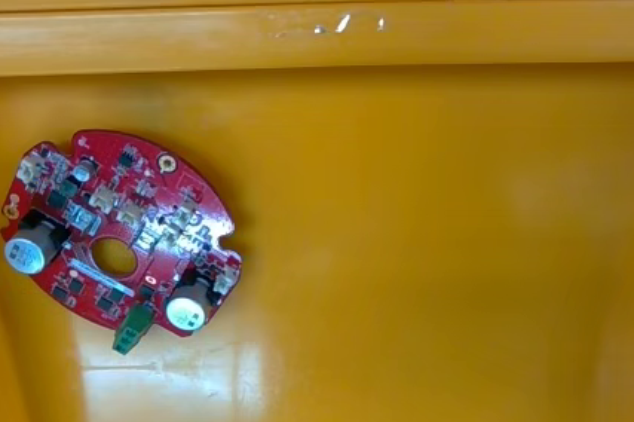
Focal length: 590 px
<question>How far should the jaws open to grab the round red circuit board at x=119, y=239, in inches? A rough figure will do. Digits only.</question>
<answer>4</answer>
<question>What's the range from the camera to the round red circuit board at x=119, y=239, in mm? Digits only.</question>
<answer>224</answer>
